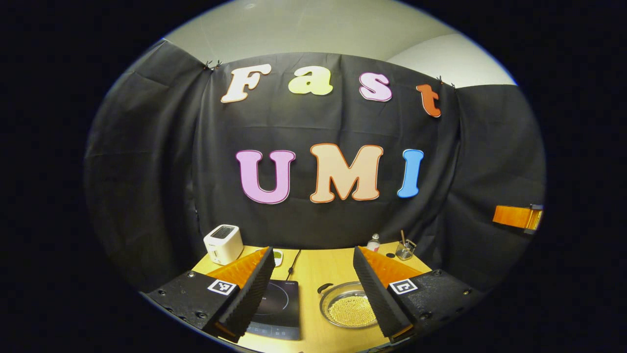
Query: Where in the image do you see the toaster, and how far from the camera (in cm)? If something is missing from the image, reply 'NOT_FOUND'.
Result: (223, 243), 54.2 cm
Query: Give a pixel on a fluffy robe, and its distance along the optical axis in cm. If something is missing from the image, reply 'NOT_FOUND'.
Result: NOT_FOUND
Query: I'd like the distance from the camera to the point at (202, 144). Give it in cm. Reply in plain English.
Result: Depth: 67.5 cm.
